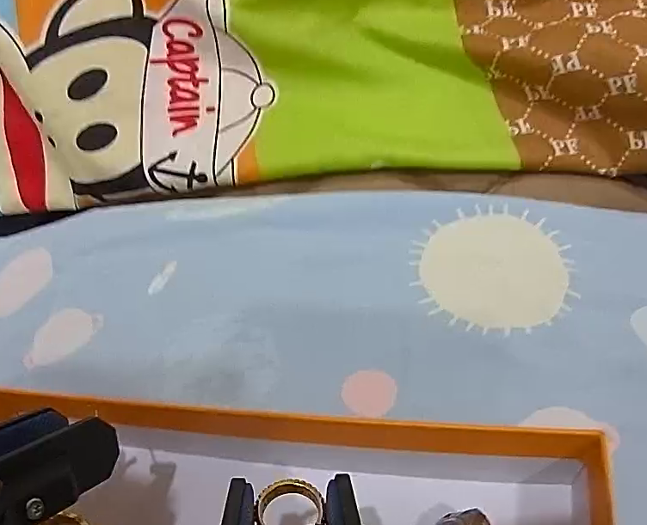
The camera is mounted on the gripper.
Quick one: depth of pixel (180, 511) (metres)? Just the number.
0.153

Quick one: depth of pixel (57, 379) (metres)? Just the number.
0.205

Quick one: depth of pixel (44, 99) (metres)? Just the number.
0.305

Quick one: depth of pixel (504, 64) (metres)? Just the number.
0.287

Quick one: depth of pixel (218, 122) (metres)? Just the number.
0.323

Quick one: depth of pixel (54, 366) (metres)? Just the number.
0.212

